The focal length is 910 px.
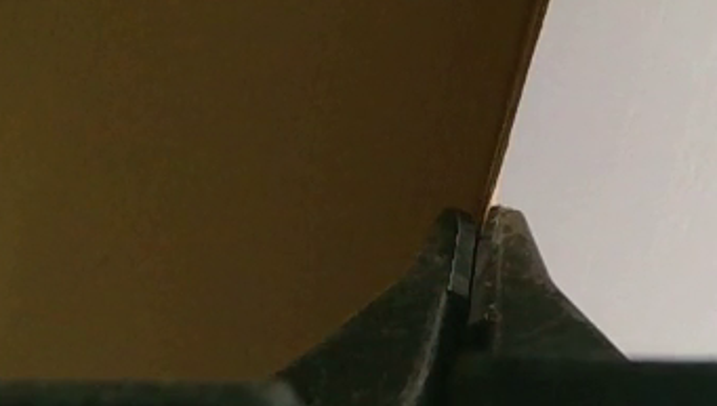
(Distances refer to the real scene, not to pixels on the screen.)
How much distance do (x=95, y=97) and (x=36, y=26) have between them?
0.018 meters

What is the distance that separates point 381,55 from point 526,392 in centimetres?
15.0

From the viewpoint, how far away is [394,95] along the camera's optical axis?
180mm

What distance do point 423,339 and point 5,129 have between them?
135 mm

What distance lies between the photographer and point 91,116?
0.192 m

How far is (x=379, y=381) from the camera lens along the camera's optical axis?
0.079 meters

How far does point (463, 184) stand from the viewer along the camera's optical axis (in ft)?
0.587

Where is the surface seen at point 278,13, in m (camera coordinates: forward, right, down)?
(0.182, -0.015, -0.037)

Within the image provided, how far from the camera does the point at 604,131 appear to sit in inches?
23.32

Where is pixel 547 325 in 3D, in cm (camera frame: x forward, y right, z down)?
(9.1, 1.9, 1.2)

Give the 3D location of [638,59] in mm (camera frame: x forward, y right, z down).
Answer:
(575, 184, -94)

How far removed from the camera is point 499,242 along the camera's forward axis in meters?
0.120

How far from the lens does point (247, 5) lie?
18.3cm

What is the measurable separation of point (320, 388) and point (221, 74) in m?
0.116

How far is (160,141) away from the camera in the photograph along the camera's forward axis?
0.625ft

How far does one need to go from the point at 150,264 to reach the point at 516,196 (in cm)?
45.0

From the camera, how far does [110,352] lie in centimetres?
20.1
